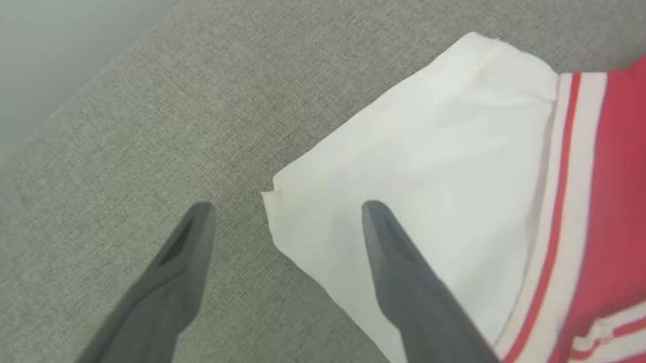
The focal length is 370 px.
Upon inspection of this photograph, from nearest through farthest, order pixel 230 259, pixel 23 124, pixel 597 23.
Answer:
pixel 230 259 → pixel 597 23 → pixel 23 124

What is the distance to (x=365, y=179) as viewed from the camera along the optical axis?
16.8cm

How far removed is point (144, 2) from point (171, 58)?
0.224m

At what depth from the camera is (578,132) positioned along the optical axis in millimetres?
165

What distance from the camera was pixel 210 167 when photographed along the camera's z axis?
17.7 centimetres

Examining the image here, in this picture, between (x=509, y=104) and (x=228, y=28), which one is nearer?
(x=509, y=104)

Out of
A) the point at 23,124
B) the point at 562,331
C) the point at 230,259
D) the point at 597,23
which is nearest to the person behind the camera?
the point at 562,331

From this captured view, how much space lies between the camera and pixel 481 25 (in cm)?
19.3

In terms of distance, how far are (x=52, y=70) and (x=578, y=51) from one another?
1.367 feet

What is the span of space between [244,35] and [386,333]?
6.53 inches

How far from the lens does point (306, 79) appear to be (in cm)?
18.8

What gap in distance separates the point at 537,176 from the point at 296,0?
0.152 m

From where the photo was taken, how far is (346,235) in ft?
0.536

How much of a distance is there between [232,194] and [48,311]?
10.1cm

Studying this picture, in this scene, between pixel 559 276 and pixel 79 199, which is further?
pixel 79 199

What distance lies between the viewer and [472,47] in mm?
183

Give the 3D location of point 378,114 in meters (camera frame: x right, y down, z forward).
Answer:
(0.025, -0.031, 0.176)

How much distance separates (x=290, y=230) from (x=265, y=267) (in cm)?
1.9

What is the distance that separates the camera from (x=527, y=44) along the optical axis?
0.618 feet

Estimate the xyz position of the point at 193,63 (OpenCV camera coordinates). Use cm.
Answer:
(-7.1, -6.4, 19.8)

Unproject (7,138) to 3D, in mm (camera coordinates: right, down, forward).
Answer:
(-314, -43, 343)

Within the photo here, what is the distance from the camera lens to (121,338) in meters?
0.062
